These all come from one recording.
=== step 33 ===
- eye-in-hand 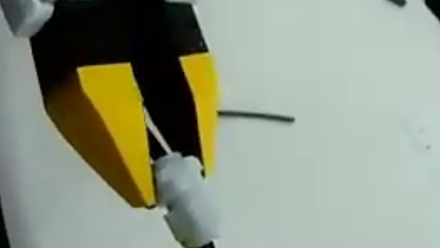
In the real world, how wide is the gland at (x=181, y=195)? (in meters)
0.017
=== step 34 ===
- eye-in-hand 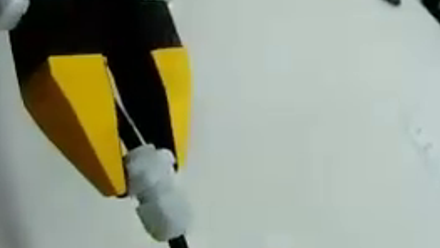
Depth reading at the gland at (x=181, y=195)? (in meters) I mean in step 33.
0.110
